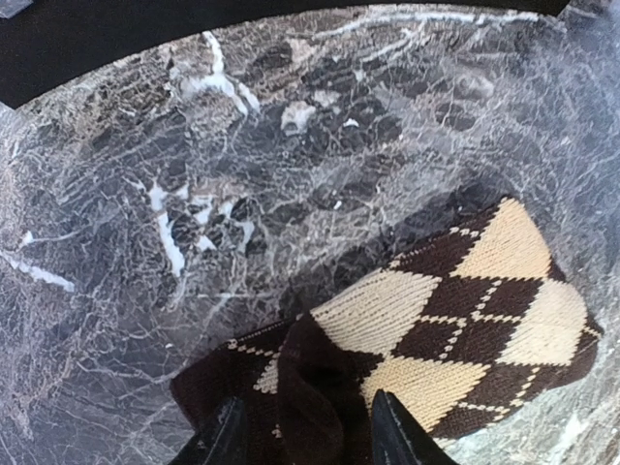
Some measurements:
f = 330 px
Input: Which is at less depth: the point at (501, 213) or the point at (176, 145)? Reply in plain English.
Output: The point at (501, 213), by the look of it.
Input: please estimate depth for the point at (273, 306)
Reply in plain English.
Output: It's roughly 12.1 cm from the lens.
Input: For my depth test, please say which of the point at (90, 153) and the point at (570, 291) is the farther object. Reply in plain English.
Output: It would be the point at (90, 153).
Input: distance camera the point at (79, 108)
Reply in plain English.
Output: Somewhere near 13.6 cm.
